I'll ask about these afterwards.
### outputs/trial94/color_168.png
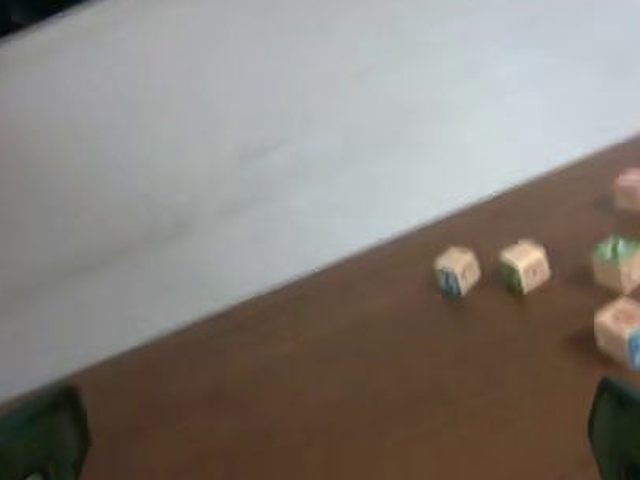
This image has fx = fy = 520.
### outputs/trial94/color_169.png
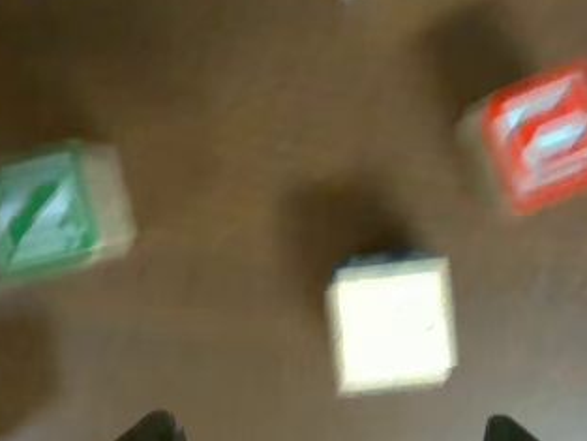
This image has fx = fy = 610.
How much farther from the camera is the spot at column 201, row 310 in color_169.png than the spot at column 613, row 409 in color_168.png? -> 11.3 centimeters
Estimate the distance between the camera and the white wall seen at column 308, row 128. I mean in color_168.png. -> 58.8 centimeters
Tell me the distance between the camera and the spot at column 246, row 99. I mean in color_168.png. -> 56.8 centimeters
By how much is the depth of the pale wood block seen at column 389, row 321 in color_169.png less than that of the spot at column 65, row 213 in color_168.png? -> 43.8 centimeters
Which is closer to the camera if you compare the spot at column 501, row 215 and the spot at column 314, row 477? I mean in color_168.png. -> the spot at column 314, row 477
